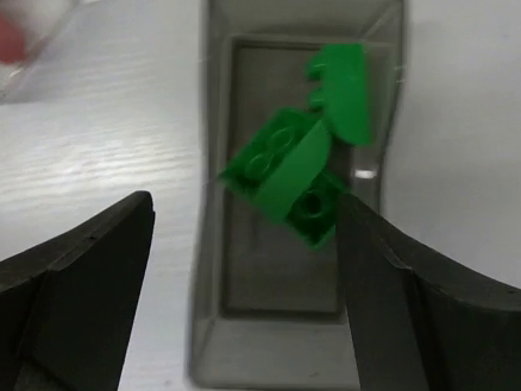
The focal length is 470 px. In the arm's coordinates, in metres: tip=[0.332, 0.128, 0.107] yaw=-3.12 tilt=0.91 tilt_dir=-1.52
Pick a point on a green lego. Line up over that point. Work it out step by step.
Green lego: at (292, 166)
Spot straight below the gripper: (251, 194)
Offset right in the image ≈ 0.017 m
Offset up in the image ≈ 0.012 m
Image right, in the arm's axes = (cos(yaw), sin(yaw)) = (cos(-3.12), sin(-3.12)) = (-1.000, -0.022)
Image up, in the arm's axes = (-sin(yaw), cos(yaw)) = (0.022, -1.000)
Move = offset right · image right + offset up · image up = 0.017 · (-1.000, -0.022) + 0.012 · (0.022, -1.000) = (-0.017, -0.012) m
Target = tip + move = (0.332, 0.128) + (-0.017, -0.012) = (0.315, 0.116) m
Distance to move = √((-0.017)² + (-0.012)²) = 0.021 m
Already lined up (within 0.02 m)? 0.021 ≥ 0.02, so no
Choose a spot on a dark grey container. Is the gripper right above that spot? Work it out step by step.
Dark grey container: at (280, 279)
Spot straight below the gripper: (251, 194)
Offset right in the image ≈ 0.012 m
Offset up in the image ≈ -0.048 m
Image right, in the arm's axes = (cos(yaw), sin(yaw)) = (cos(-3.12), sin(-3.12)) = (-1.000, -0.022)
Image up, in the arm's axes = (-sin(yaw), cos(yaw)) = (0.022, -1.000)
Move = offset right · image right + offset up · image up = 0.012 · (-1.000, -0.022) + (-0.048) · (0.022, -1.000) = (-0.013, 0.048) m
Target = tip + move = (0.332, 0.128) + (-0.013, 0.048) = (0.319, 0.176) m
Distance to move = √((-0.013)² + 0.048²) = 0.050 m
Lined up (within 0.02 m)? 0.050 ≥ 0.02, so no
